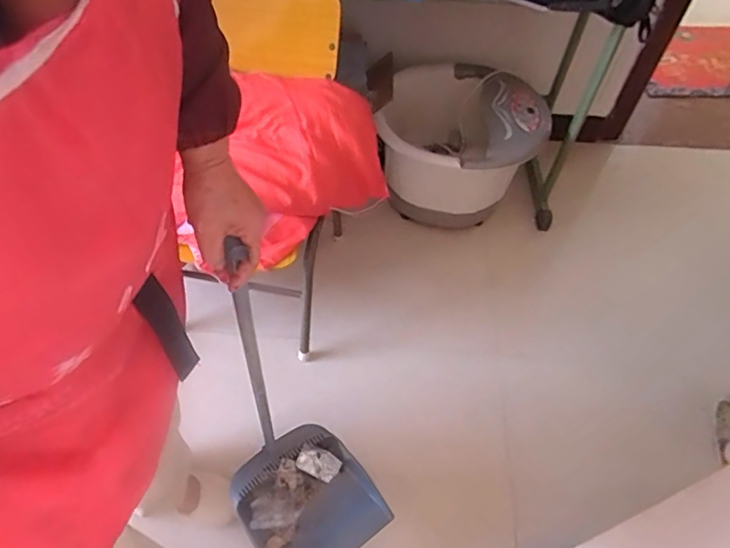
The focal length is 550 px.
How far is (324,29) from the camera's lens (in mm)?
1094

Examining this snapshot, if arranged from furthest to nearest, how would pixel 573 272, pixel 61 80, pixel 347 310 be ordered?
pixel 573 272 → pixel 347 310 → pixel 61 80

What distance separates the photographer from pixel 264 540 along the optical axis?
93.5cm

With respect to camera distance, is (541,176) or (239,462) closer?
(239,462)

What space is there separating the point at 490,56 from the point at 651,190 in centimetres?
69.5

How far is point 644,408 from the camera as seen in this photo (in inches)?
60.99

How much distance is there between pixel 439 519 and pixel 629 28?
1.019m

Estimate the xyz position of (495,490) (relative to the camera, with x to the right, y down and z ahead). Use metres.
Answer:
(0.254, 0.430, 1.101)

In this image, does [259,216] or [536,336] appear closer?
[259,216]

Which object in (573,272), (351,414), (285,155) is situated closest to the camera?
(285,155)

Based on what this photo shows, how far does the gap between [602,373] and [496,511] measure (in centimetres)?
71.4

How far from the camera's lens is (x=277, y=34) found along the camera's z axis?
1.106 m

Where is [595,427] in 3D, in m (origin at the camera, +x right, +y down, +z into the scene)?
(0.647, 0.442, 1.613)

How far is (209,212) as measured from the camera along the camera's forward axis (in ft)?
1.687

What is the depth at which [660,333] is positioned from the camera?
1595 mm

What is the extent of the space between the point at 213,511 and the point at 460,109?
3.680 feet

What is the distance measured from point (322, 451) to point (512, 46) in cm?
120.6

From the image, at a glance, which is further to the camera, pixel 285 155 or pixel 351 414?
pixel 351 414

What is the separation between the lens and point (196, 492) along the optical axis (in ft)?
3.427

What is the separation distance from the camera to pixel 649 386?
1555 millimetres

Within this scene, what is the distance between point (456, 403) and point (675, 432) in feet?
2.139

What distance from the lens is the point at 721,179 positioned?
1.851 m

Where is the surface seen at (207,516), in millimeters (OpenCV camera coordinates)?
(-306, 468, 1027)
